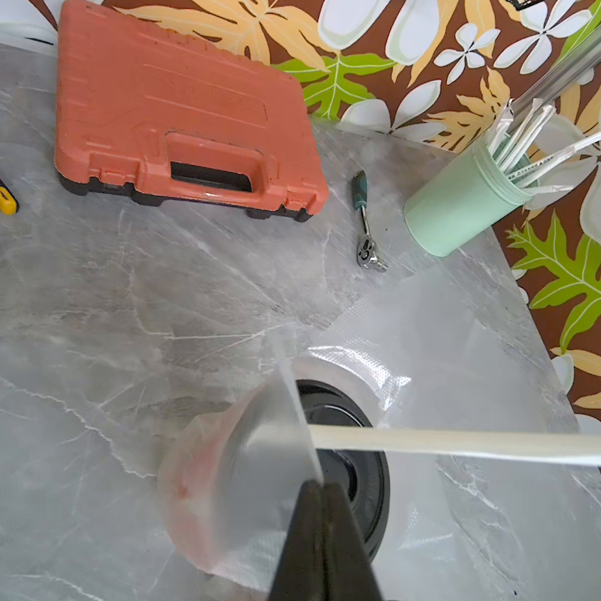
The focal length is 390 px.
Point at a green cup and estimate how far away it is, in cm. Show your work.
Position in the image: (468, 195)
Edges: (416, 241), (501, 170)
Apparent size = √((501 - 416)² + (241 - 170)²) = 111 px
Real size ≈ 15.2 cm
Depth = focal length × real size / apparent size = 390 × 15.2 / 111 = 53.4 cm
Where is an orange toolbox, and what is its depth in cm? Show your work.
Position in the image: (179, 120)
Edges: (57, 95), (310, 125)
Apparent size = √((310 - 57)² + (125 - 95)²) = 255 px
Real size ≈ 26.3 cm
Depth = focal length × real size / apparent size = 390 × 26.3 / 255 = 40.2 cm
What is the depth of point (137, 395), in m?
0.321
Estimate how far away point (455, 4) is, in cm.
52.8
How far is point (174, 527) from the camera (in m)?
0.295
